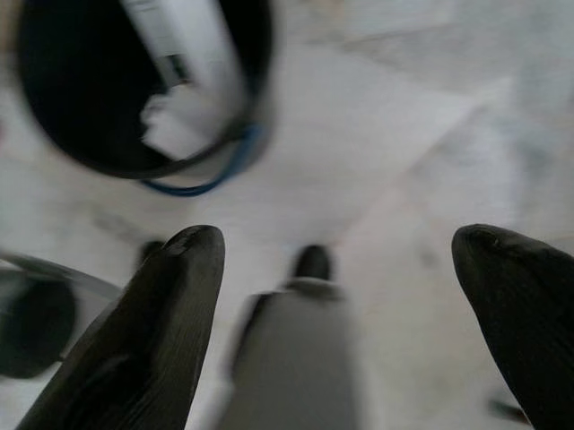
spatial distance the surface at (439, 137) to the surface at (230, 71)	36 cm
the surface at (360, 22) depth value	62 cm
front-most of the surface at (230, 71), the surface at (439, 137)	the surface at (230, 71)
camera-to-surface at (209, 280) distance	9 cm
camera-to-surface at (432, 171) distance	61 cm
